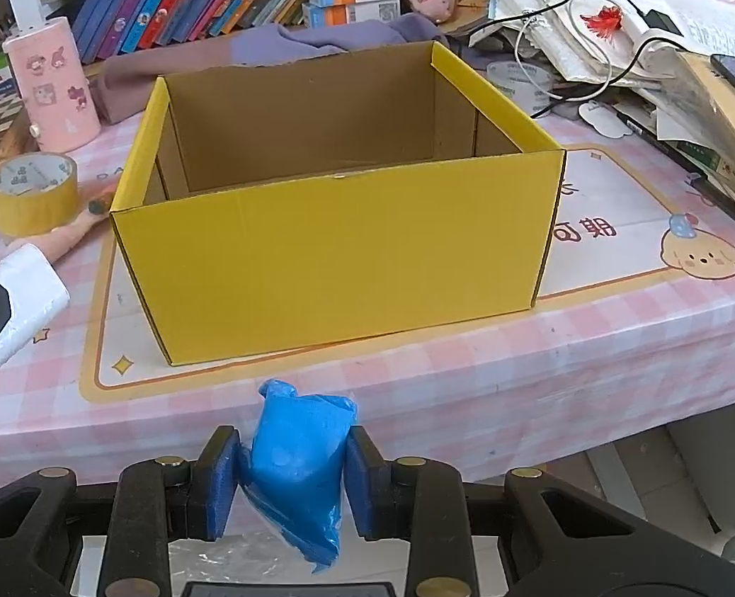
[request] Please give distance of the surface at (210, 260) from the surface at (5, 252). Round it.
[reply] 29 cm
[request] Please give distance of the surface at (192, 432) from the surface at (209, 293). Round it.
[reply] 9 cm
[request] Please give distance of the surface at (240, 407) from the surface at (128, 183). Round it.
[reply] 14 cm
[request] between the surface at (128, 183) and the surface at (240, 407) which is further from camera
[reply] the surface at (240, 407)
[request] What depth would a depth sensor at the camera report for the surface at (86, 511)? Round it.
[reply] 8 cm
[request] Can you tell how far the surface at (5, 252) is from the camera? Round it.
[reply] 40 cm
[request] Find the distance between the surface at (209, 293) and the camera. Round it.
[reply] 28 cm
